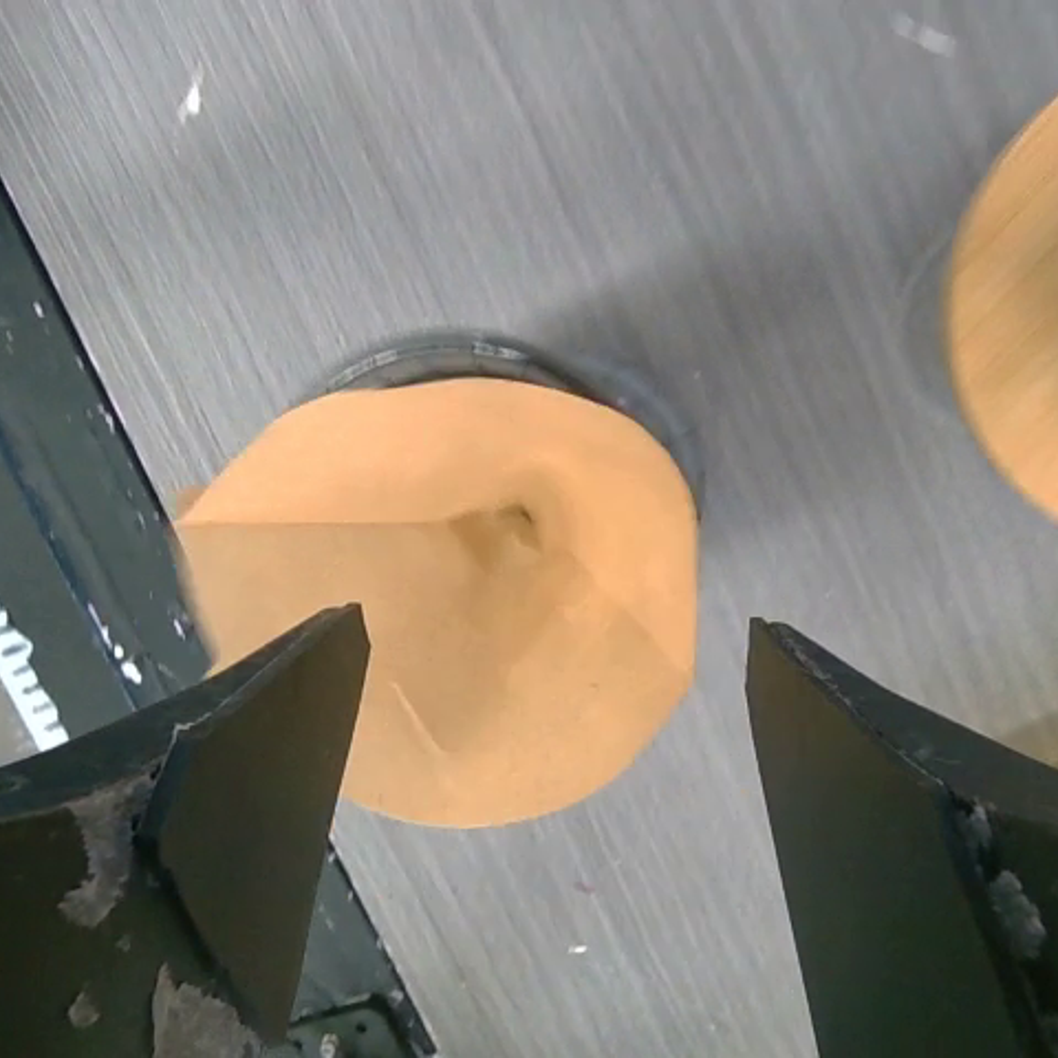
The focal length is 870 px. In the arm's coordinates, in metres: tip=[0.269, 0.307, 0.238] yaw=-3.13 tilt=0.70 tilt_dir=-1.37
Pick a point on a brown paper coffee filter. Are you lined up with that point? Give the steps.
Brown paper coffee filter: at (508, 527)
Going straight down, the gripper lands at: (641, 472)
Gap right in the image ≈ -0.030 m
Gap up in the image ≈ -0.003 m
Image right, in the arm's axes = (cos(yaw), sin(yaw)) = (cos(-3.13), sin(-3.13)) = (-1.000, -0.012)
Image up, in the arm's axes = (-sin(yaw), cos(yaw)) = (0.012, -1.000)
Move = gap right · image right + gap up · image up = -0.030 · (-1.000, -0.012) + (-0.003) · (0.012, -1.000) = (0.030, 0.003) m
New position = tip + move = (0.269, 0.307) + (0.030, 0.003) = (0.299, 0.310) m
Distance to move = √(0.030² + 0.003²) = 0.030 m
Lined up (within 0.02 m)? 0.030 ≥ 0.02, so no
